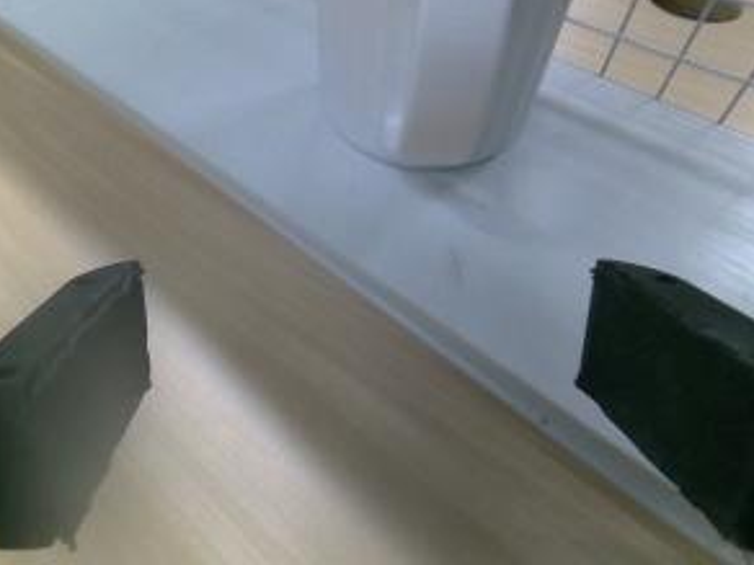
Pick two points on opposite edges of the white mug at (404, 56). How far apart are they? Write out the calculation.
True size ≈ 7.6 cm
Edges: (321, 56), (548, 56)
Apparent size = 548 − 321 = 227 px
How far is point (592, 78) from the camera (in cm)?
24.4
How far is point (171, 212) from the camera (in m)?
0.216
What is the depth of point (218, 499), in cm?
14.8
